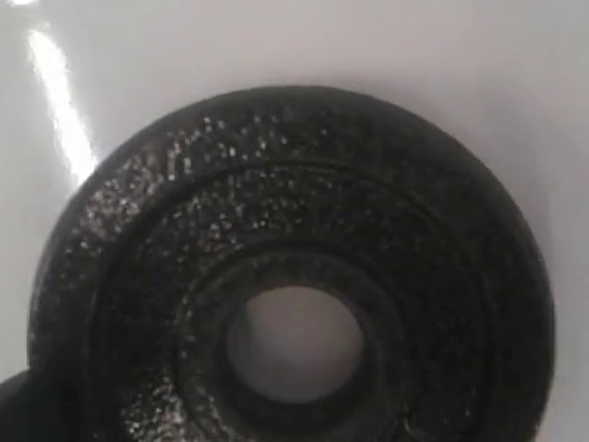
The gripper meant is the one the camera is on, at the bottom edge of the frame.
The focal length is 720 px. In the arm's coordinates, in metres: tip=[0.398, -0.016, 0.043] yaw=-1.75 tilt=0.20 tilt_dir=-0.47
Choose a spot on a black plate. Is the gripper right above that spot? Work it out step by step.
Black plate: at (291, 341)
Going straight down, the gripper lands at: (330, 358)
Gap right in the image ~ -0.009 m
Gap up in the image ~ 0.003 m
Image right, in the arm's axes = (cos(yaw), sin(yaw)) = (cos(-1.75), sin(-1.75)) = (-0.178, -0.984)
Image up, in the arm's axes = (-sin(yaw), cos(yaw)) = (0.984, -0.178)
Move = gap right * image right + gap up * image up = -0.009 * (-0.178, -0.984) + 0.003 * (0.984, -0.178) = (0.005, 0.008) m
New position = tip + move = (0.398, -0.016) + (0.005, 0.008) = (0.403, -0.008) m
Distance to move = sqrt(0.005**2 + 0.008**2) = 0.009 m
Lined up (within 0.02 m)? 0.009 < 0.02, so yes
